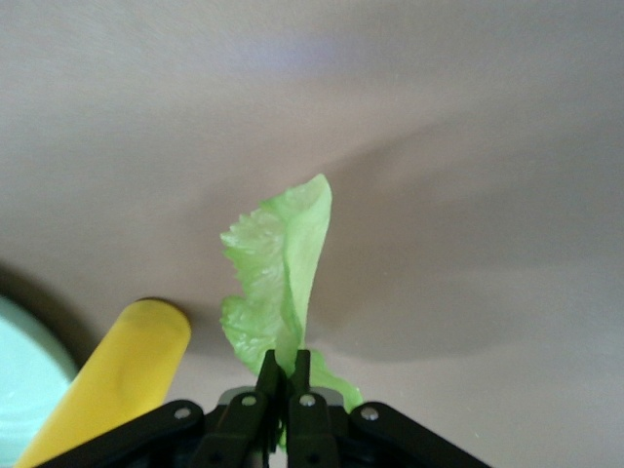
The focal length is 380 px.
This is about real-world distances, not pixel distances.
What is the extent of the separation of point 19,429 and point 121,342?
0.19 m

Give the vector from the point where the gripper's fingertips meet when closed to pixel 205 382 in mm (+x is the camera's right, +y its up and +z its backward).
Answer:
(-71, -51, -119)

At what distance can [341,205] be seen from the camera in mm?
204

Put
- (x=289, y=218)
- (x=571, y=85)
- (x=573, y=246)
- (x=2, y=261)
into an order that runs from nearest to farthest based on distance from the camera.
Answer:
(x=289, y=218)
(x=571, y=85)
(x=573, y=246)
(x=2, y=261)

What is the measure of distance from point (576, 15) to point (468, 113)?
54 millimetres

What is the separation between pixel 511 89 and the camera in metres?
0.17

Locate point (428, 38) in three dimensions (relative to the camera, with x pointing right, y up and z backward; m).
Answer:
(0.049, 0.086, -0.162)

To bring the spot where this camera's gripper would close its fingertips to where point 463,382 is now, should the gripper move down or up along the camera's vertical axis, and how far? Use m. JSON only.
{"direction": "down", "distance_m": 0.046}

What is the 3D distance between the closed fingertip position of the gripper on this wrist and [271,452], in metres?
0.04

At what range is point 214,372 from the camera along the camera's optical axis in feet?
0.91

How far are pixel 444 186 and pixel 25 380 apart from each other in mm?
327

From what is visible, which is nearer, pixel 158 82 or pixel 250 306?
pixel 250 306

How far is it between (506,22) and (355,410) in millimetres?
165

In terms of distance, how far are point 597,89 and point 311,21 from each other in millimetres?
132

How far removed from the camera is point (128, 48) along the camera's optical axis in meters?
0.17

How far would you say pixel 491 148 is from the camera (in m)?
0.18

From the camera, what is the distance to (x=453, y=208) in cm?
20.2

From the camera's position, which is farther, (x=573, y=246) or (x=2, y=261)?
(x=2, y=261)

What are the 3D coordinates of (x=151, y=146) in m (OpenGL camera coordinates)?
(-0.083, 0.046, -0.192)

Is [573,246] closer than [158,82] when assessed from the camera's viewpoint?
No

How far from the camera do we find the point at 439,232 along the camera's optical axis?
0.689 ft

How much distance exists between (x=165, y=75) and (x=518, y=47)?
159mm

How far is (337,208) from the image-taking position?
20.5cm

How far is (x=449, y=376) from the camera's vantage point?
0.27 metres

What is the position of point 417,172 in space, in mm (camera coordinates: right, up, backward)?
(53, 33, -193)

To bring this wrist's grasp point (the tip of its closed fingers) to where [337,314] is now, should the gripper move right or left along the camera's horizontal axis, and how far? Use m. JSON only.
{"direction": "right", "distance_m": 0.026}

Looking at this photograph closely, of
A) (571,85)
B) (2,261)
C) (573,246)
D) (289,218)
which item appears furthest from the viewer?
(2,261)
